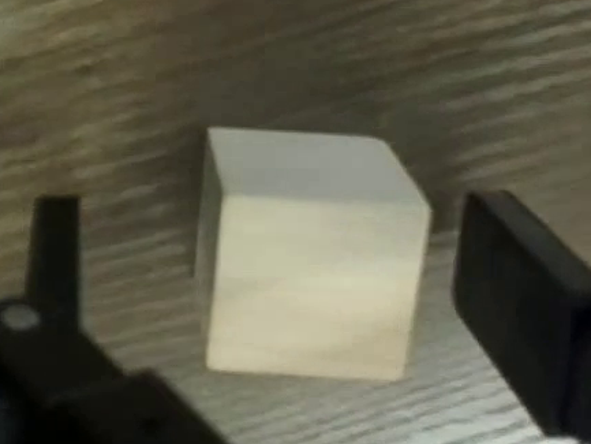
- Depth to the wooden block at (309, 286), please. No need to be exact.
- Roughly 6 inches
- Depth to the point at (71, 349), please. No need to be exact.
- Roughly 4 inches
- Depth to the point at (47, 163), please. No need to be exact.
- Roughly 7 inches
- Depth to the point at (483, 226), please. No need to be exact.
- Roughly 7 inches
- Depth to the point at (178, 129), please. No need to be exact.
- Roughly 7 inches
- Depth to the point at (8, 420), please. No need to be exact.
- Roughly 4 inches
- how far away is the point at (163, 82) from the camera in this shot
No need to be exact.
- Roughly 7 inches
